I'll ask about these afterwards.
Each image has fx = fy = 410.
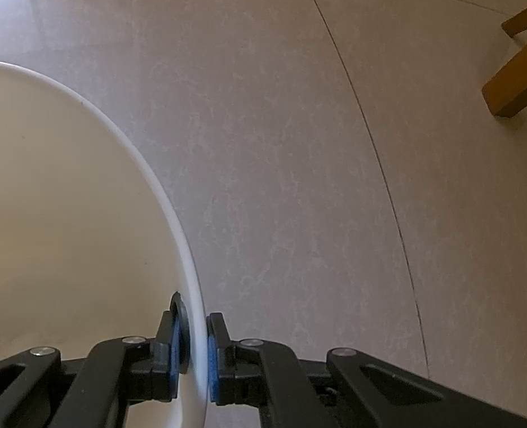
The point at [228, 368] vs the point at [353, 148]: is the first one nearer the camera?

yes

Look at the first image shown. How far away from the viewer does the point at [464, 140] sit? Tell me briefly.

54.9 cm or so.

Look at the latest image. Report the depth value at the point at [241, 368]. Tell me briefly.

Close to 9.9 cm.

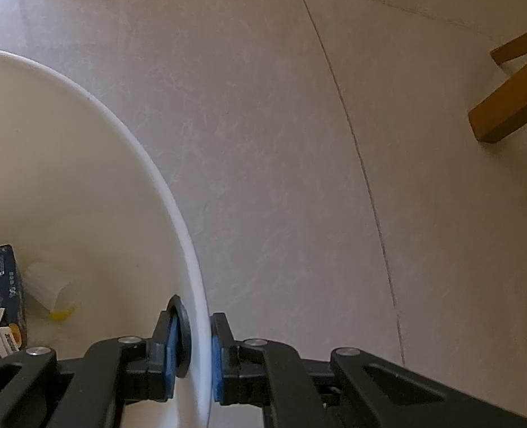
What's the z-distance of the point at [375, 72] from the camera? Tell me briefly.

Its depth is about 55.1 cm.

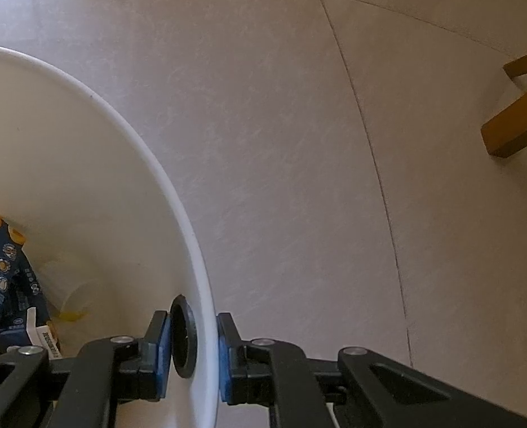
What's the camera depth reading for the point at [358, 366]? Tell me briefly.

About 8.6 cm from the camera.

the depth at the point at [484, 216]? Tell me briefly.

Depth: 54.1 cm.

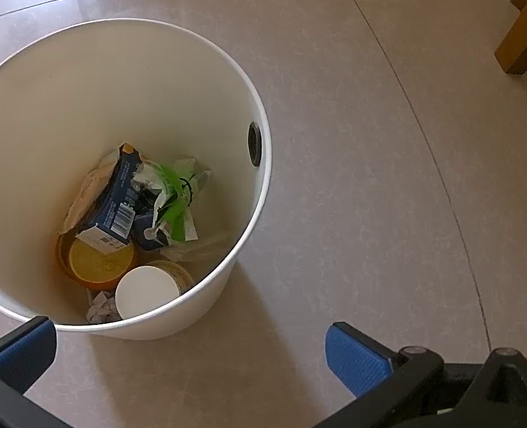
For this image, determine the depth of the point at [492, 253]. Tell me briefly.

It's 50.8 cm away.

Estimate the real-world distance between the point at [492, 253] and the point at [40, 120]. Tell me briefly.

54.8 cm

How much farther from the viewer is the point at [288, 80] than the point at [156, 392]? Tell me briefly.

Around 15.4 cm, I think.

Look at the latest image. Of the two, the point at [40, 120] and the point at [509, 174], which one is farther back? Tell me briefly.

Looks like the point at [509, 174].

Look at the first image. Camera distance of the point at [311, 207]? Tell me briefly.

Somewhere near 45.3 cm.

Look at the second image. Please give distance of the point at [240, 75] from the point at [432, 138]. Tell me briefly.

I get 27.2 cm.

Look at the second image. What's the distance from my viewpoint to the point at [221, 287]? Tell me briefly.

37.8 cm from the camera.

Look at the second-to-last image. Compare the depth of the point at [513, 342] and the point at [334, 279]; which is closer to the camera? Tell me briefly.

The point at [334, 279] is closest.

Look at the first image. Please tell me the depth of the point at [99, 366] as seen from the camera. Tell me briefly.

Maybe 8.1 cm.

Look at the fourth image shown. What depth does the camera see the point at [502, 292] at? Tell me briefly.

That's 49.1 cm.

